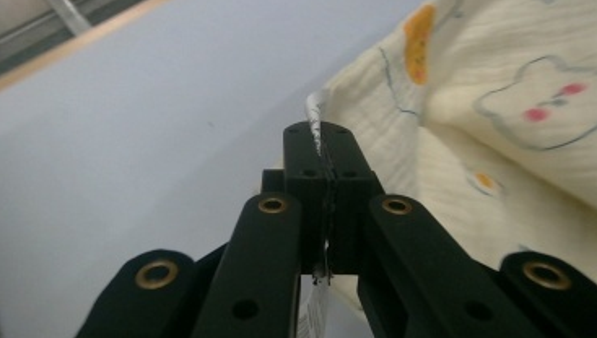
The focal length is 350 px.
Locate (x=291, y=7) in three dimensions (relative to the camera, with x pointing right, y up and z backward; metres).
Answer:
(-0.005, 0.127, -0.271)

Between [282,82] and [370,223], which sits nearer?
[370,223]

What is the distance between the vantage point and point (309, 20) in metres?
0.26

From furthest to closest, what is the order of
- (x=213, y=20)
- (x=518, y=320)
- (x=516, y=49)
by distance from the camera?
(x=213, y=20) > (x=516, y=49) > (x=518, y=320)

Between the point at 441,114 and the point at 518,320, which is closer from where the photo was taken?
the point at 518,320

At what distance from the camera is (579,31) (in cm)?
17.7

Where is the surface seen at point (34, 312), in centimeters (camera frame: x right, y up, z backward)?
(-12.8, -7.0, -16.8)

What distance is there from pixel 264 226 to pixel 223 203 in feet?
0.42

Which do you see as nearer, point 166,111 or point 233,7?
point 166,111

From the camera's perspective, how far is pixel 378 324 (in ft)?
0.25

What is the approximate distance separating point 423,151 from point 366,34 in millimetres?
115

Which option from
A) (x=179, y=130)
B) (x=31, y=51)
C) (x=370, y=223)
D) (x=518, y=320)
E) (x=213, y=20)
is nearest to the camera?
(x=518, y=320)

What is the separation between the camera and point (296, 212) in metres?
0.07

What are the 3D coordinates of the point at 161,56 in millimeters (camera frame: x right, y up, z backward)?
(-100, 83, -252)

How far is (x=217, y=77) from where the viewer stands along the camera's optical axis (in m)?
0.24

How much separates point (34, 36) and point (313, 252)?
59.79 inches

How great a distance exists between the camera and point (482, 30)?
184 millimetres

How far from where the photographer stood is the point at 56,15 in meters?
1.24

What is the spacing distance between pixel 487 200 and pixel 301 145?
0.11 metres

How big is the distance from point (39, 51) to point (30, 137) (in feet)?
4.02

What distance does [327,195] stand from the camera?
0.09 m

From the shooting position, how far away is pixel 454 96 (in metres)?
0.19

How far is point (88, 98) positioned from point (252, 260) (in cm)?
22.9
